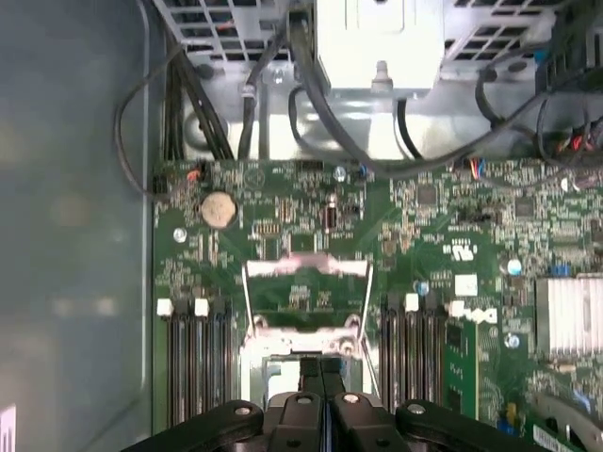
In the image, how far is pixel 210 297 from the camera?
0.217 metres

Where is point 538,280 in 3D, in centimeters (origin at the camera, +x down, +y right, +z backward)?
(2.9, 13.9, -21.5)

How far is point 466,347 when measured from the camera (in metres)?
0.190

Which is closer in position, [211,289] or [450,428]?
[450,428]

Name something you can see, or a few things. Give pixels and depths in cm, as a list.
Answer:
- cover (307, 266): 21.8 cm
- green board (424, 226): 22.0 cm

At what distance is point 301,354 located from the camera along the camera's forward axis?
0.213 m

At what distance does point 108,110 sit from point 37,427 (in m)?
0.133

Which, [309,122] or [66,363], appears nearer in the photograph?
[66,363]

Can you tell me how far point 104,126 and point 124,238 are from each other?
0.056 meters

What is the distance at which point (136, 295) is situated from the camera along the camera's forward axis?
20.4cm

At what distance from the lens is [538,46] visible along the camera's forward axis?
205 mm

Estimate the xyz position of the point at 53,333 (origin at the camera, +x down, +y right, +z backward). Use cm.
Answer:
(3.8, -8.9, -13.4)

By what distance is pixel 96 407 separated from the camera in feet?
0.538

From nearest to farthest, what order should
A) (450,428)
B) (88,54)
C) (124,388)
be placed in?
(450,428)
(88,54)
(124,388)

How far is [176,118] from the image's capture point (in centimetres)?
23.6

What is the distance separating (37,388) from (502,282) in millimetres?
230

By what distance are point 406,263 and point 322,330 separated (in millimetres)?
63

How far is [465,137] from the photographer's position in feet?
0.771
